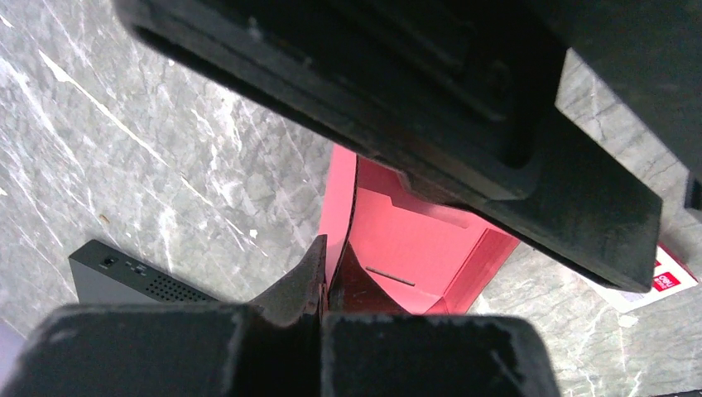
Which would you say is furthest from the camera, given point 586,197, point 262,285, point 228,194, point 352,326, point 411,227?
point 262,285

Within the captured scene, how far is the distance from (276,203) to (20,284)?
0.403 m

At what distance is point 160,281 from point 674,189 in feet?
1.182

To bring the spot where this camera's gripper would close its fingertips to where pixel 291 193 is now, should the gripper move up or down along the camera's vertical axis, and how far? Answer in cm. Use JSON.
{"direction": "up", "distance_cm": 2.2}

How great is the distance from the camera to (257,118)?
206mm

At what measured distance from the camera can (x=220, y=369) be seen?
0.101 feet

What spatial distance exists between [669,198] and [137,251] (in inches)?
14.68

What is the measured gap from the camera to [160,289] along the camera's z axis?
1.015 feet

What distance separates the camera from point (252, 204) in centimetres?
24.5

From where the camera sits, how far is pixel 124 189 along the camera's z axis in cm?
27.5

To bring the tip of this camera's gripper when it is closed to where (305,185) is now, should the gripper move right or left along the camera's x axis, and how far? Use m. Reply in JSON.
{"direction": "left", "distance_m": 0.022}

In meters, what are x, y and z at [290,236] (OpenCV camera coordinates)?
(-0.041, 0.025, 0.250)

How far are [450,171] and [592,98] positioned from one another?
0.473 feet

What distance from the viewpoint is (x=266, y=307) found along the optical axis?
76 mm

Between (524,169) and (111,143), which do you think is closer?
(524,169)

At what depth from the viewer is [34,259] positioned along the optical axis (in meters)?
0.378

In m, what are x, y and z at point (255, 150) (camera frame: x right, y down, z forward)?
(-0.058, -0.031, 0.219)

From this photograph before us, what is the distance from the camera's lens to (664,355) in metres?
0.216

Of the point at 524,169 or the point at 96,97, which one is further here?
the point at 96,97

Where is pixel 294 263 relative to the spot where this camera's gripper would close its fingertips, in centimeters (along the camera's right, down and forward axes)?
(-3.5, 2.9, 11.6)

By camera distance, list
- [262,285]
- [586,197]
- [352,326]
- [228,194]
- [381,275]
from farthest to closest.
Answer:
[262,285] > [228,194] > [381,275] > [586,197] > [352,326]

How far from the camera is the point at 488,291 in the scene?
22.7cm

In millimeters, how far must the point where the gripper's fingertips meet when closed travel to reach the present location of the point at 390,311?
76

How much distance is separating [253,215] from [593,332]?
0.233 m

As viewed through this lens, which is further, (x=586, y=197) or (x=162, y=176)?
(x=162, y=176)

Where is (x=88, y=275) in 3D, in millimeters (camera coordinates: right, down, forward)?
(-230, 66, 311)

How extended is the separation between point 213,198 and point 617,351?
0.285 metres
